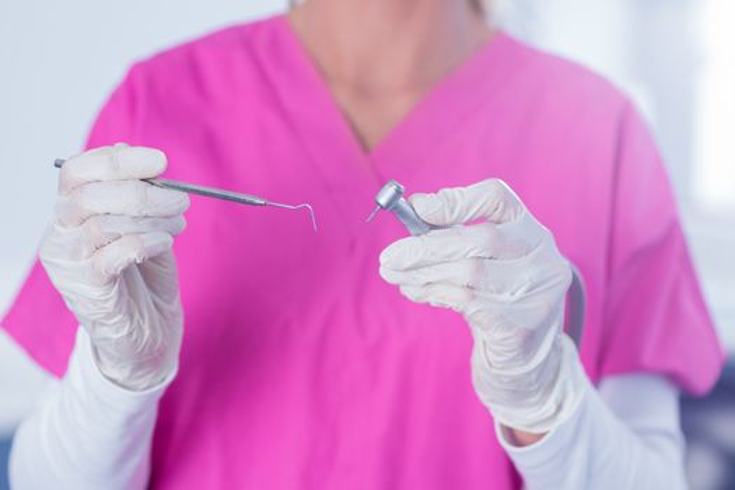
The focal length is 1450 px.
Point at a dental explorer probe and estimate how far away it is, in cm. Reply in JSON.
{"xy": [213, 192], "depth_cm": 78.9}
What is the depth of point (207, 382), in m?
0.94
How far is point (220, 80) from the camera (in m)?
1.02
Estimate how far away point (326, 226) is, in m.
0.95
